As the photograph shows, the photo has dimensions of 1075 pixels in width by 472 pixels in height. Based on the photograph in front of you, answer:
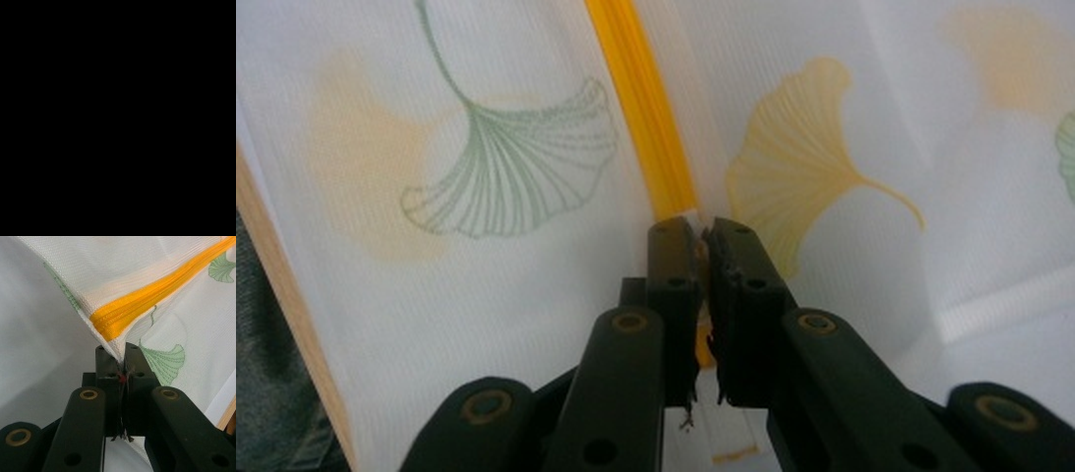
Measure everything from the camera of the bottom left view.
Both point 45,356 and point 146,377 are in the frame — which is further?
point 45,356

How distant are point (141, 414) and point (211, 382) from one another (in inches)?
4.64

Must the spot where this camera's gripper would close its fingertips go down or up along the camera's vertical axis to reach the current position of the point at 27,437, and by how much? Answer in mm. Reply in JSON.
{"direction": "down", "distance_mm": 21}

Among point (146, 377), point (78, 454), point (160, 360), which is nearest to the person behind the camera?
point (78, 454)

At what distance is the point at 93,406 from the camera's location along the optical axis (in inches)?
2.56

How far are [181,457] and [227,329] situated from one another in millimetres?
183

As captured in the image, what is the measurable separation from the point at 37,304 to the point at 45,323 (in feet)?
0.048

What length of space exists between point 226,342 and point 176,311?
0.057 meters

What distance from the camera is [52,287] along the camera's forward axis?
0.447 feet

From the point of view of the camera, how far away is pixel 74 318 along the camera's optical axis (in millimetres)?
135

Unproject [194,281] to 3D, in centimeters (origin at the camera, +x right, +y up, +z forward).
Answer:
(7.1, 6.8, 20.9)

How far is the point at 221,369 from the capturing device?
0.612 feet

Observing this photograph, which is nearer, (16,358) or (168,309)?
(16,358)

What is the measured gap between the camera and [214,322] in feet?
0.667

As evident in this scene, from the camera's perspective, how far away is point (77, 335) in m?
0.130

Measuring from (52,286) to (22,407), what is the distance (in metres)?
0.078

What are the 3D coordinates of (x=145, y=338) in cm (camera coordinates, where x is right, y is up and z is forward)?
(1.9, 1.1, 15.7)

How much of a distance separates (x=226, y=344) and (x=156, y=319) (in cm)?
7.5

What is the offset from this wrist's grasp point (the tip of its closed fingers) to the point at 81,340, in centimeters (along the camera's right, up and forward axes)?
(-2.1, 1.0, 1.9)

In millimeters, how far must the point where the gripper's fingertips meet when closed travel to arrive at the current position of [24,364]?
52

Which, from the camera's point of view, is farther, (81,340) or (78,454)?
(81,340)

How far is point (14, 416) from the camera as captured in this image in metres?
0.107

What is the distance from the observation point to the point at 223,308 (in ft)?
0.712

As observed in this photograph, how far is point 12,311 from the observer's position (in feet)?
0.409

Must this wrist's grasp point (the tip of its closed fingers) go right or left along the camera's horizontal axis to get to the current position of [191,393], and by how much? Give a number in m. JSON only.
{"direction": "right", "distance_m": 0.055}

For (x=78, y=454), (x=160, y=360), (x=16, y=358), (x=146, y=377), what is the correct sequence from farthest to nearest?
(x=160, y=360) → (x=16, y=358) → (x=146, y=377) → (x=78, y=454)

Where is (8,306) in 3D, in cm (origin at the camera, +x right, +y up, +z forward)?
(-6.7, 2.9, 12.5)
